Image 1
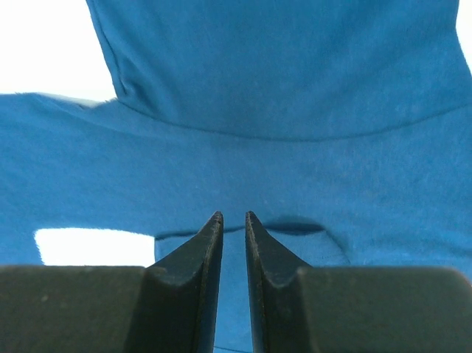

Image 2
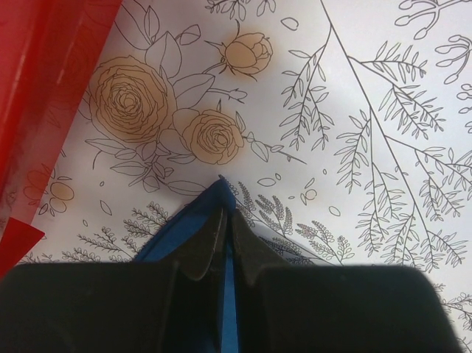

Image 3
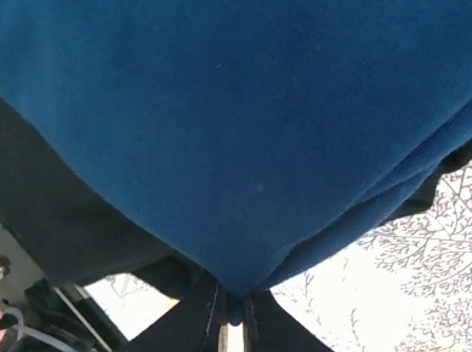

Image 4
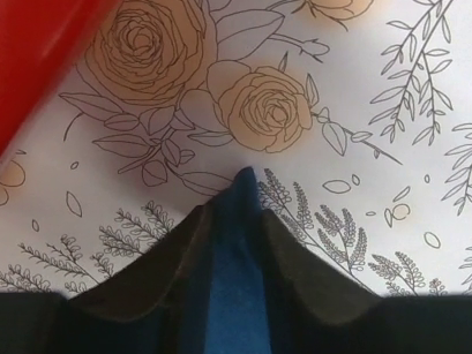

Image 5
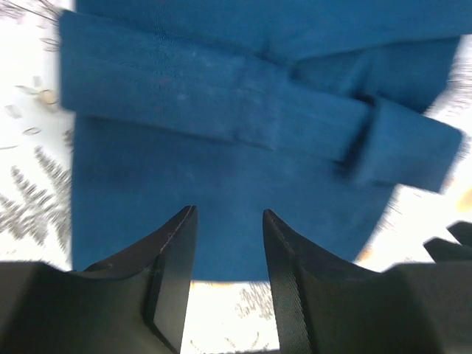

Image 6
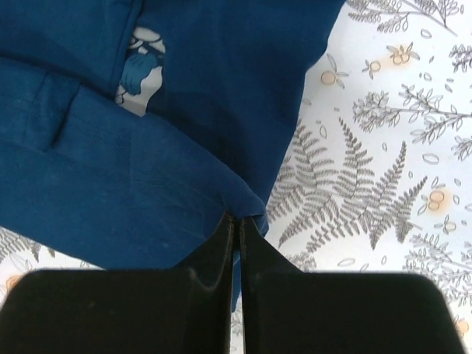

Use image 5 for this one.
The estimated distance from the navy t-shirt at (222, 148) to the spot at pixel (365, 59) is 3.9 inches.
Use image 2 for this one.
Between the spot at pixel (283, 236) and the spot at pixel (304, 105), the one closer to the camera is the spot at pixel (304, 105).
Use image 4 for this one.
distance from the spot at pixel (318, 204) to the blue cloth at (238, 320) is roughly 2.2 inches
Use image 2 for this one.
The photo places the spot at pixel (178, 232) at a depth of 6.3 inches.
